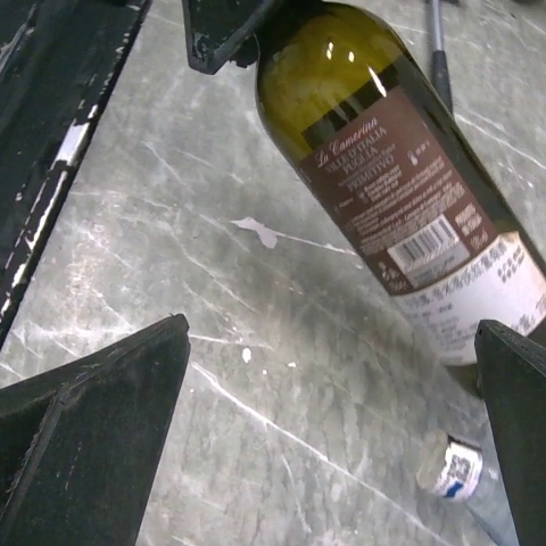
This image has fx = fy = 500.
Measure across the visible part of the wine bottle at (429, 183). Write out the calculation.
Physical size ~ 6.8 cm
Opposite edges: (347, 238), (474, 154)
Size in pixels = sqrt((474 - 347)**2 + (238 - 154)**2) = 152 px
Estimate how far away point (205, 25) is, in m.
0.210
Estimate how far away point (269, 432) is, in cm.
29.7
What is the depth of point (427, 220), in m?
0.210
